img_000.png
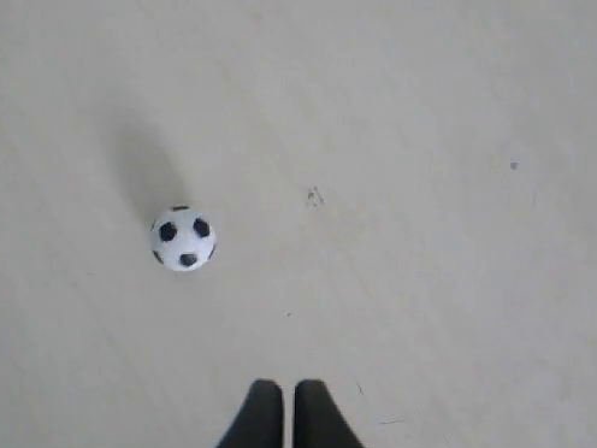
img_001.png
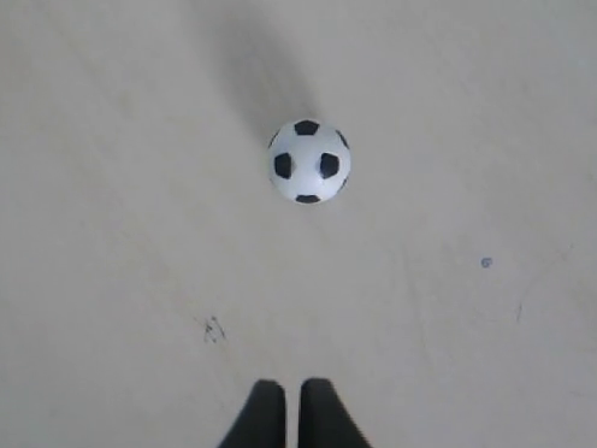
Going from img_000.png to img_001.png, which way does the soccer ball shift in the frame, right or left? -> Right.
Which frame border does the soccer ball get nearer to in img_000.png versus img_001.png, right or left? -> Left.
